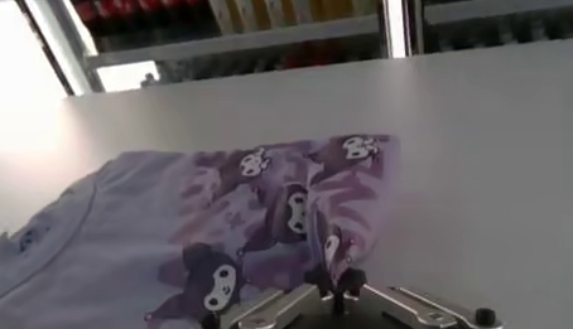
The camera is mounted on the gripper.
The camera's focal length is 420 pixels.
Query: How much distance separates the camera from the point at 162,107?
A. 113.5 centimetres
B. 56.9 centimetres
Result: B.
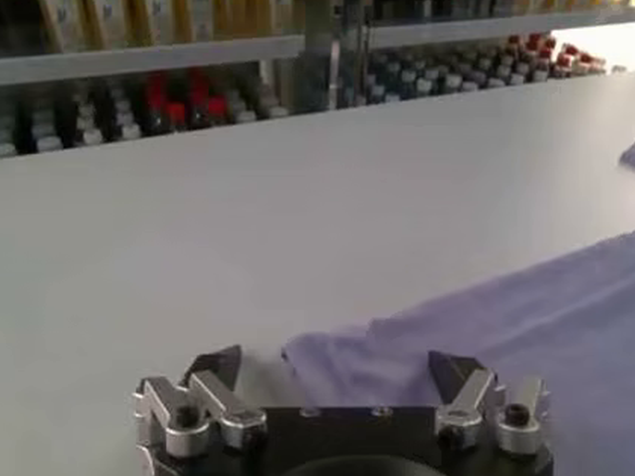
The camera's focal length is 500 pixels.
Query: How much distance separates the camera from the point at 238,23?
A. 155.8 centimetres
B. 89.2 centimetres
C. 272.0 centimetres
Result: B.
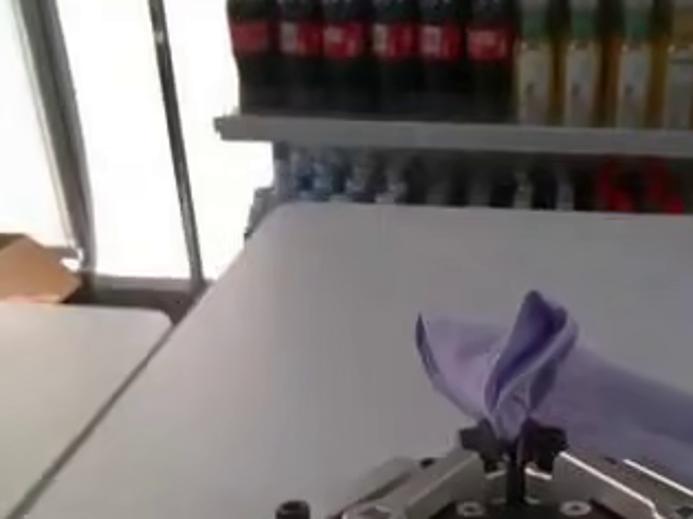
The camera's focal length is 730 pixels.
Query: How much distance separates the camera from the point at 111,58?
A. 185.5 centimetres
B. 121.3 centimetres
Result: A.
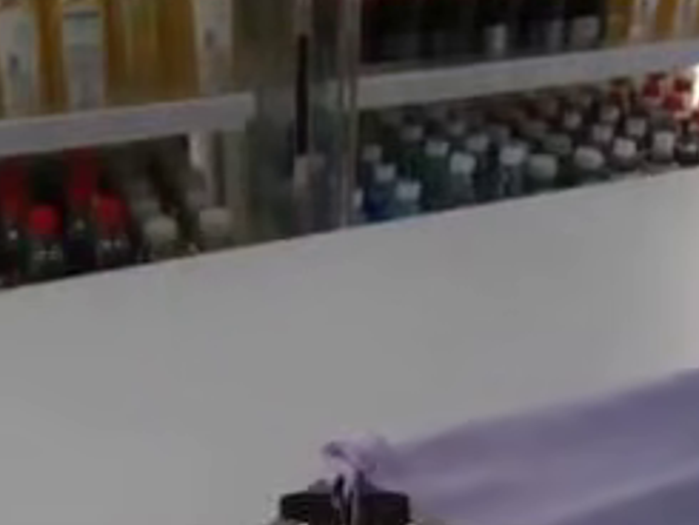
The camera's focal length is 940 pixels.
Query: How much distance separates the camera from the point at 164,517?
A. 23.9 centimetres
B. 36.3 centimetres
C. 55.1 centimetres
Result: B.
